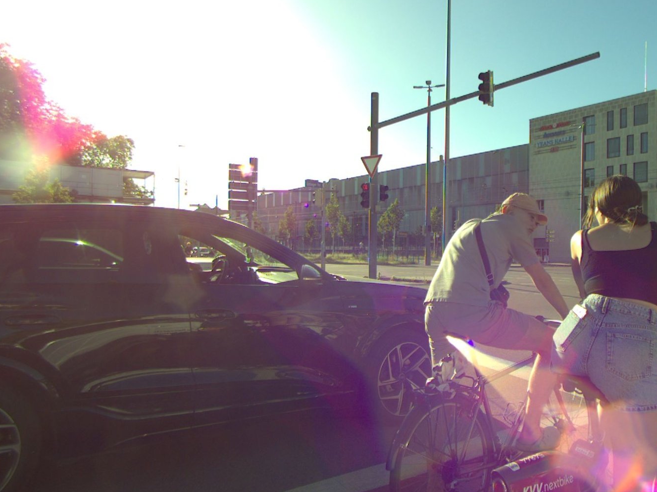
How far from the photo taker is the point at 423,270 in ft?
8.45

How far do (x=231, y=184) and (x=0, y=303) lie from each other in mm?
31053

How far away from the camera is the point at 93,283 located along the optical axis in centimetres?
295

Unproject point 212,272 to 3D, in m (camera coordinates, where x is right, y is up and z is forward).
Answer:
(-1.06, -0.23, 4.55)

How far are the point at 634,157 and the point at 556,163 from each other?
10591 millimetres

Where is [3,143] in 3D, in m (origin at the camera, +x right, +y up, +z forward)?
(-32.03, 9.72, 49.53)

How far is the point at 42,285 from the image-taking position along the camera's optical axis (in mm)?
2823

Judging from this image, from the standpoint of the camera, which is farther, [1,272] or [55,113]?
[55,113]

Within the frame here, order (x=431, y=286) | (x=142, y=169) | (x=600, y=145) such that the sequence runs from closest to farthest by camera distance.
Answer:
(x=431, y=286)
(x=142, y=169)
(x=600, y=145)

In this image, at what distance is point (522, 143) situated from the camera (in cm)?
7361

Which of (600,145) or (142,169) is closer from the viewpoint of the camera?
(142,169)

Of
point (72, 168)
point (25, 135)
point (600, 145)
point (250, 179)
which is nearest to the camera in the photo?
point (250, 179)

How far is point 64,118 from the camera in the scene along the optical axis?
5325 cm

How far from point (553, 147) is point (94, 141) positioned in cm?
6283

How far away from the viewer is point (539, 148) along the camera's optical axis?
70.9 m

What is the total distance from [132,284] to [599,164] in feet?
236

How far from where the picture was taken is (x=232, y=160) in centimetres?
3295

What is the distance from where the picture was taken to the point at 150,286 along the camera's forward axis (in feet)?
10.2

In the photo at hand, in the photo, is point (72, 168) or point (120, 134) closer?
point (72, 168)

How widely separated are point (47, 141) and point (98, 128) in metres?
17.7

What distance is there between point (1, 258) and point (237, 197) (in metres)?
30.8

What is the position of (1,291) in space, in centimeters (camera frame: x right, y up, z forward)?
(-173, -23, 267)

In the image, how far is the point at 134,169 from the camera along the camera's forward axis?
48929 millimetres
